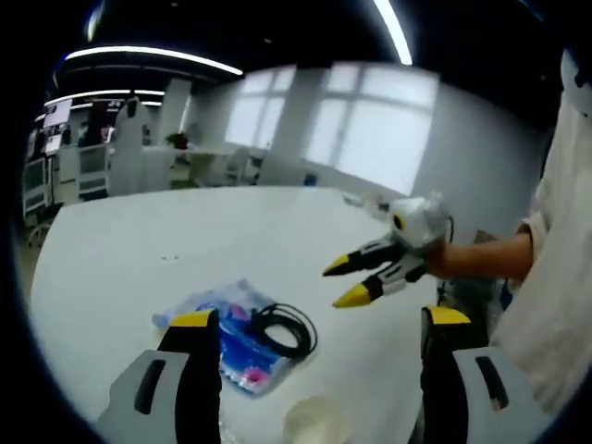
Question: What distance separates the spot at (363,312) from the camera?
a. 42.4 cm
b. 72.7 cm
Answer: a

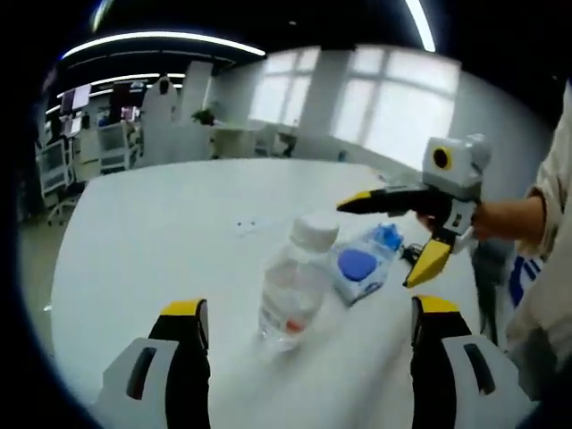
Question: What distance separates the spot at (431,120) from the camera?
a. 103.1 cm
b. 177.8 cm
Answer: b

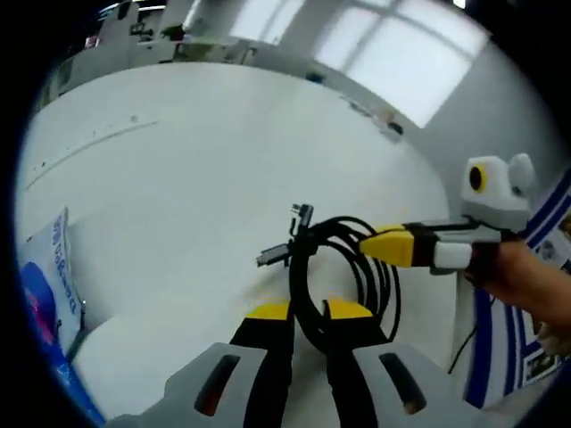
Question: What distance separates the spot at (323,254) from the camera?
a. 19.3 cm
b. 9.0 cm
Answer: a

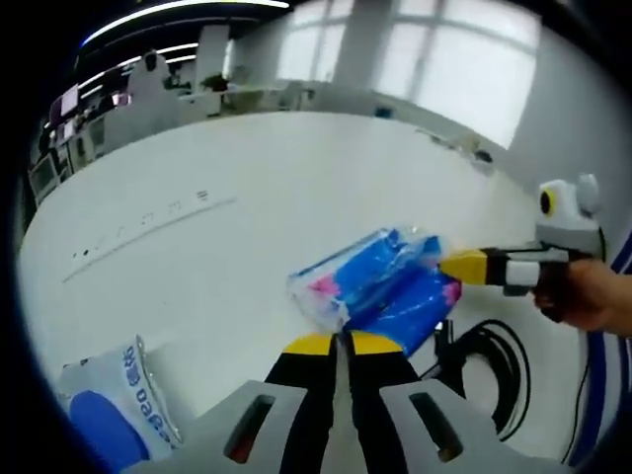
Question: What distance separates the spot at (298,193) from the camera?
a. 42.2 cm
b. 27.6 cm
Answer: b

